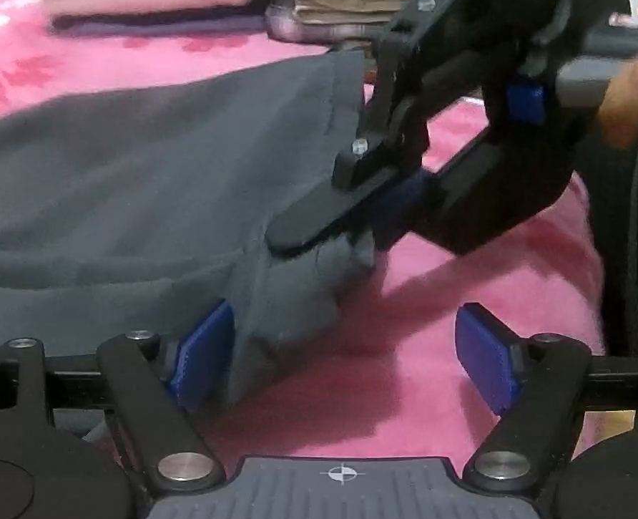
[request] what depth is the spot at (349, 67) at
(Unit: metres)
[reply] 0.294
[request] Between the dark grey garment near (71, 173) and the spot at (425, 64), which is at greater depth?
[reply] dark grey garment near (71, 173)
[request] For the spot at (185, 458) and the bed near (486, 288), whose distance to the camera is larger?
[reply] bed near (486, 288)
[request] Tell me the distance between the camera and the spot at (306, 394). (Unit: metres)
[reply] 0.173
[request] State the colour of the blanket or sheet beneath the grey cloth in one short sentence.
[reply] It is pink.
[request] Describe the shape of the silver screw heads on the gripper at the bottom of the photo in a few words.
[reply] Round and flat.
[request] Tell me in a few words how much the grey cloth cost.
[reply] Can't tell from the photo.
